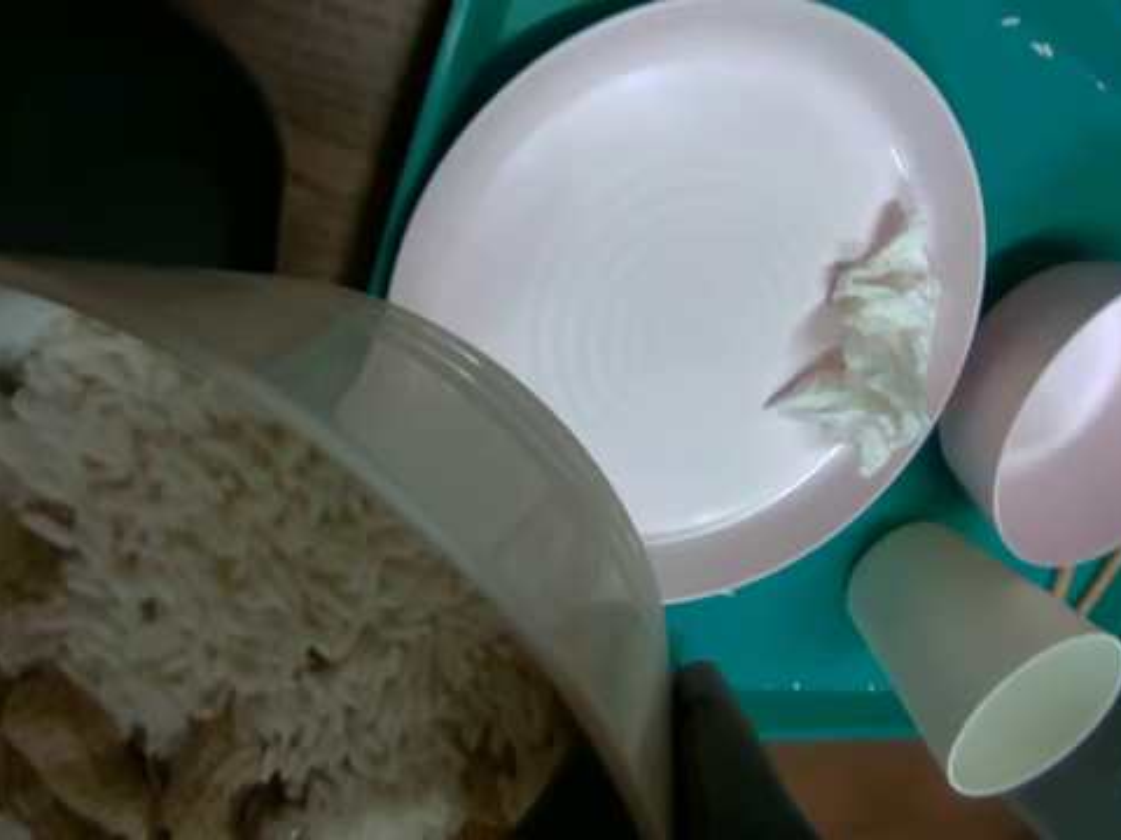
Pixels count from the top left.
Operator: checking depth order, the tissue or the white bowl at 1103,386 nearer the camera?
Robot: the tissue
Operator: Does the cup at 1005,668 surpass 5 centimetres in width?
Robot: yes
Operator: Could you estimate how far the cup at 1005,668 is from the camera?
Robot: 24.6 centimetres
